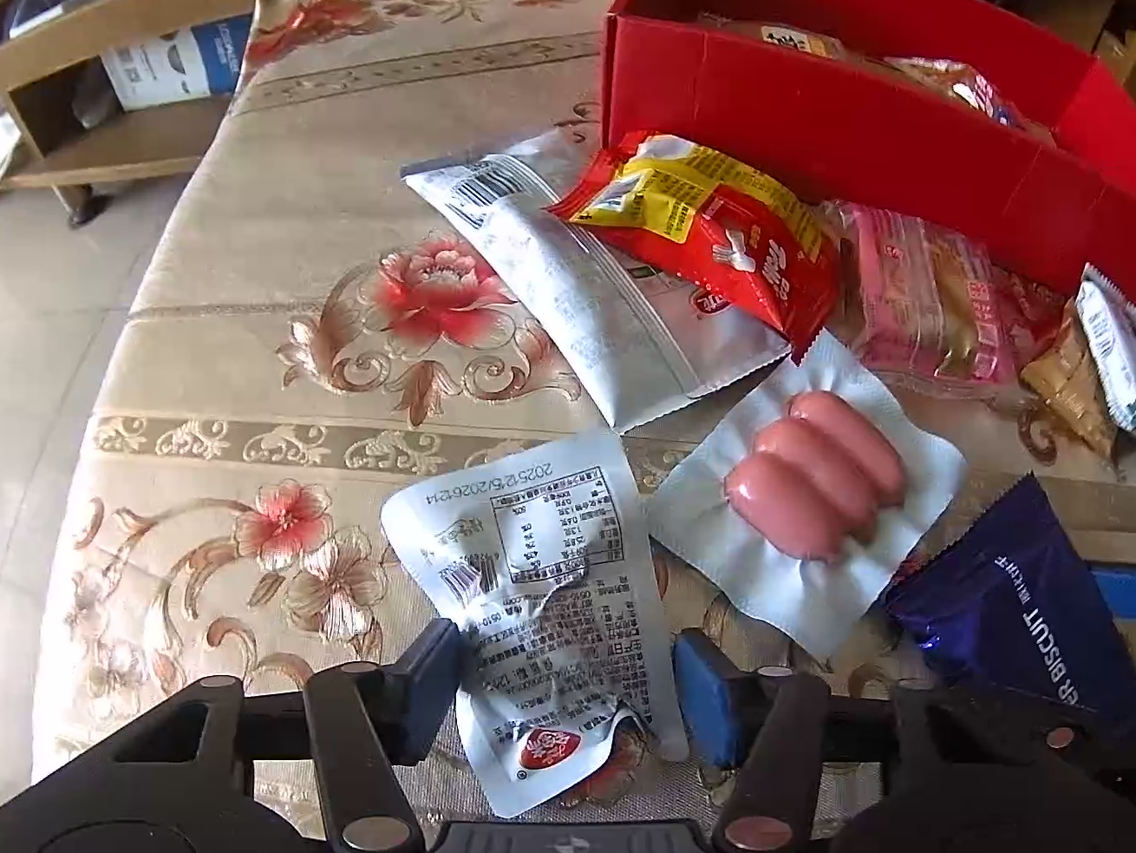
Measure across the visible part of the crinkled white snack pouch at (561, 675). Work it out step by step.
True size ≈ 8.5 cm
Opposite edges: (495, 461), (597, 791)
Size in the image = √((597 - 495)² + (791 - 461)²) = 345 px
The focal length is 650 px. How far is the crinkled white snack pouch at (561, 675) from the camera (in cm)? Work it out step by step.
Depth = focal length · true size / size in the image = 650 · 8.5 / 345 = 16.0 cm
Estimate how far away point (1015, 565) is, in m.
0.161
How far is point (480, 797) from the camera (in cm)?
14.2
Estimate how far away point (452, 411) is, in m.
0.191
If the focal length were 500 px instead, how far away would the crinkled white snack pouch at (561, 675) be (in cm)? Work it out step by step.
Depth = focal length · true size / size in the image = 500 · 8.5 / 345 = 12.3 cm
